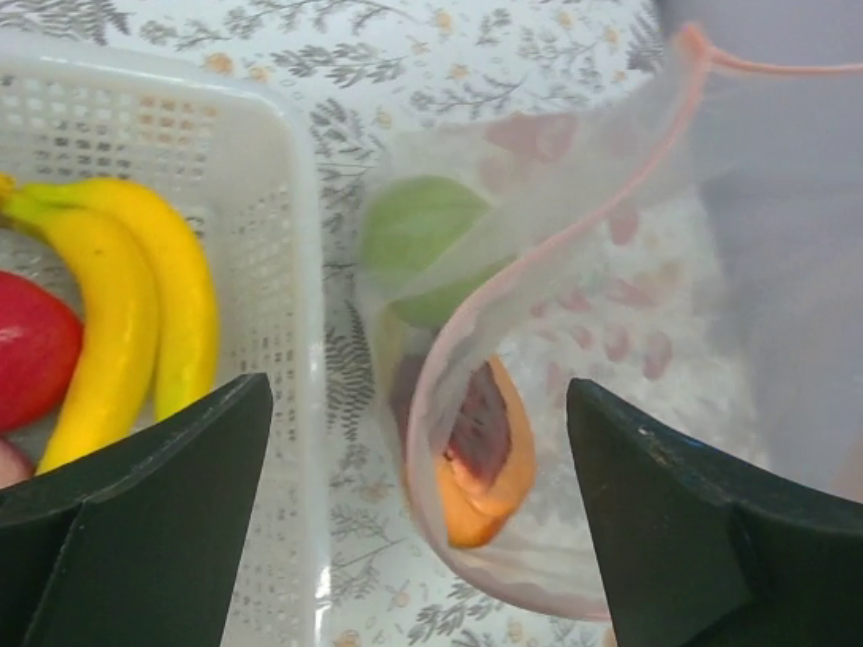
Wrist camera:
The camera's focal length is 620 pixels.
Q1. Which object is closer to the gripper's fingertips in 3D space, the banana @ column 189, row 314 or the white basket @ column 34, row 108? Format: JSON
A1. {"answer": "banana"}

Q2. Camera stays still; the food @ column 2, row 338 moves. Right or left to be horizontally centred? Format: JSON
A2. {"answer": "right"}

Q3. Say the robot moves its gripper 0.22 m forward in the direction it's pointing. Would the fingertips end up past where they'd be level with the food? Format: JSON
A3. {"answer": true}

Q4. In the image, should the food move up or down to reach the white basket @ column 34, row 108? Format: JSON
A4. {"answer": "up"}

